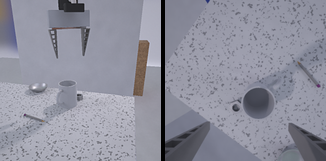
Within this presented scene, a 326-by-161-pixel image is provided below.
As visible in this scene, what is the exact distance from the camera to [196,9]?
1.256 metres

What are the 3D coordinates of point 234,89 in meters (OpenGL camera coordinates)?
(-0.029, -0.026, -0.332)

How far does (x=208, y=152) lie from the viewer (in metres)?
0.732

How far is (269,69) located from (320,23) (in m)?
0.176

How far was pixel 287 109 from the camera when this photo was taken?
32.7 cm

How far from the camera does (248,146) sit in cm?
33.9

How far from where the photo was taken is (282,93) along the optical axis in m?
0.325

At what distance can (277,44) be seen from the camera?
318 mm

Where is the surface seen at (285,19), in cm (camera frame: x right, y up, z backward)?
(10.3, 15.9, -31.3)

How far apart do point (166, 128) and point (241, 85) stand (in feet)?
2.031

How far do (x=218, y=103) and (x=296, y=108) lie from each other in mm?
214

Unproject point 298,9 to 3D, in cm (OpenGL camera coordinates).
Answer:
(13.8, 18.4, -31.0)

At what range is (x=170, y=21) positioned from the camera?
1278mm

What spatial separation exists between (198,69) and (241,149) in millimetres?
866

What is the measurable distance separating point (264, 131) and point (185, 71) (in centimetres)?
27.4

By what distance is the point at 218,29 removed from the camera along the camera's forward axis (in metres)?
0.325

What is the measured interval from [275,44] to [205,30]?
189 millimetres

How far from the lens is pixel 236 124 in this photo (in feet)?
1.107
